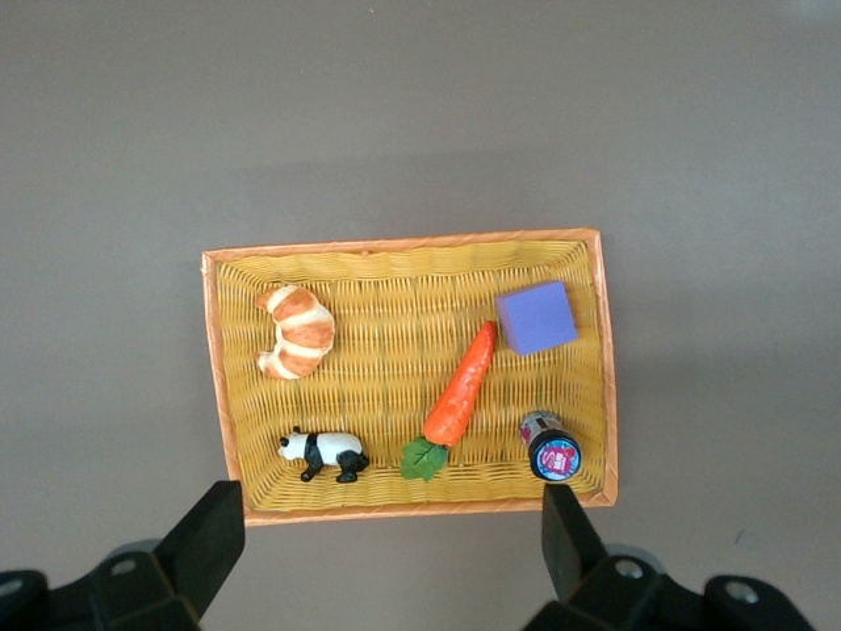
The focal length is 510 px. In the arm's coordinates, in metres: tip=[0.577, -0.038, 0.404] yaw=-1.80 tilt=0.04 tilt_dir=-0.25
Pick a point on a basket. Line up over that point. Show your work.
Basket: pixel (410, 301)
Going straight down, the gripper lands at: (416, 358)
Gap right in the image ~ -0.005 m
Gap up in the image ~ 0.064 m
Image right, in the arm's axes = (cos(yaw), sin(yaw)) = (cos(-1.80), sin(-1.80)) = (-0.227, -0.974)
Image up, in the arm's axes = (-sin(yaw), cos(yaw)) = (0.974, -0.227)
Move = gap right * image right + gap up * image up = -0.005 * (-0.227, -0.974) + 0.064 * (0.974, -0.227) = (0.063, -0.010) m
Goal = tip + move = (0.577, -0.038) + (0.063, -0.010) = (0.640, -0.048) m
Distance to move = sqrt(0.063**2 + (-0.010)**2) = 0.064 m
Lined up before the move (within 0.02 m)? 0.064 >= 0.02, so no
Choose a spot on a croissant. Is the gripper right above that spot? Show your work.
Croissant: pixel (305, 325)
Going straight down, the gripper lands at: (416, 358)
Gap right in the image ~ -0.111 m
Gap up in the image ~ 0.043 m
Image right, in the arm's axes = (cos(yaw), sin(yaw)) = (cos(-1.80), sin(-1.80)) = (-0.227, -0.974)
Image up, in the arm's axes = (-sin(yaw), cos(yaw)) = (0.974, -0.227)
Move = gap right * image right + gap up * image up = -0.111 * (-0.227, -0.974) + 0.043 * (0.974, -0.227) = (0.067, 0.098) m
Goal = tip + move = (0.577, -0.038) + (0.067, 0.098) = (0.644, 0.060) m
Distance to move = sqrt(0.067**2 + 0.098**2) = 0.119 m
Lined up (within 0.02 m)? 0.119 >= 0.02, so no
